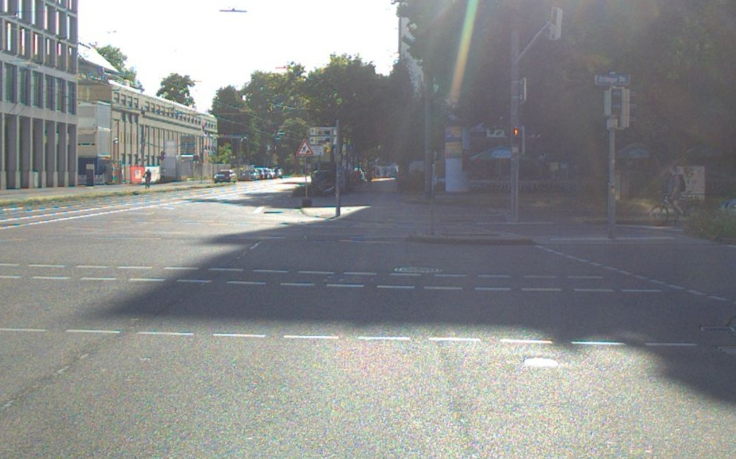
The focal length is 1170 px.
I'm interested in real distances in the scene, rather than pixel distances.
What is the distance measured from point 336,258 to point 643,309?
7737mm

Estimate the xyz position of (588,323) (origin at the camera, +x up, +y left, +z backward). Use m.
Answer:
(-0.97, -2.39, -12.65)

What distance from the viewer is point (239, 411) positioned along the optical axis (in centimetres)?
777

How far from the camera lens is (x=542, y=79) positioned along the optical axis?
44.0m

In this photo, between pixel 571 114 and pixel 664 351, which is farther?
pixel 571 114

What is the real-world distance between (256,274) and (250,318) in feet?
16.7

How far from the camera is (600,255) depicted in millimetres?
21328

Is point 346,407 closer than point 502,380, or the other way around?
point 346,407

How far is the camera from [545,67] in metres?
44.3

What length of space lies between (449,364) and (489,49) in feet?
120

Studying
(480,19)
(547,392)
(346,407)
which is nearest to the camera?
(346,407)

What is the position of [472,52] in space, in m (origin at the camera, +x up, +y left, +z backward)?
(6.66, -4.10, -45.74)

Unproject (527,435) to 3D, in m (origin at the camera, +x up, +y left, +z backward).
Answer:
(-1.21, -0.99, -7.23)

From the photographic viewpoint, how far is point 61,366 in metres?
9.37

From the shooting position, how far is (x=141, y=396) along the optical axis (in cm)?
823

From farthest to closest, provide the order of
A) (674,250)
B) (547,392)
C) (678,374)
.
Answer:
(674,250)
(678,374)
(547,392)

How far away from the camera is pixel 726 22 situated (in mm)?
41439

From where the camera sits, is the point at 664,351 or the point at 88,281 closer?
the point at 664,351

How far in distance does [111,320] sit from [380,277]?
610cm

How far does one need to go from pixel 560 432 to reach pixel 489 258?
13.9 m

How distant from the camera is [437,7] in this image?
4798cm

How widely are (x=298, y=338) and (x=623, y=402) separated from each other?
3.83 meters

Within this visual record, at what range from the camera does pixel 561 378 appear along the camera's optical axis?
9.32 m
